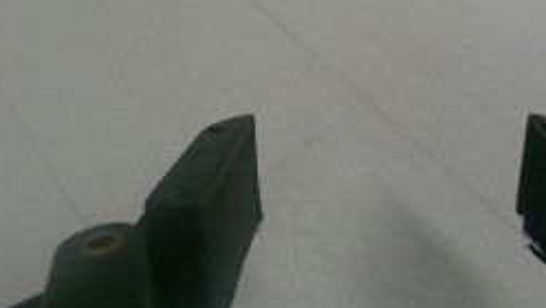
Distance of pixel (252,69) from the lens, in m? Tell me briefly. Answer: The camera sees pixel (252,69) at a depth of 0.176 m.
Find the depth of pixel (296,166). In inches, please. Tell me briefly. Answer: Looking through the camera, pixel (296,166) is about 6.1 in away.
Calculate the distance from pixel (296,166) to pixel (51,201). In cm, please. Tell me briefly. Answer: distance from pixel (296,166) to pixel (51,201) is roughly 7.6 cm
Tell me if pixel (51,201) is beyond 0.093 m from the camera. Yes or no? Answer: Yes.
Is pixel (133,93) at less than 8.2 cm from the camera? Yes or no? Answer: No.
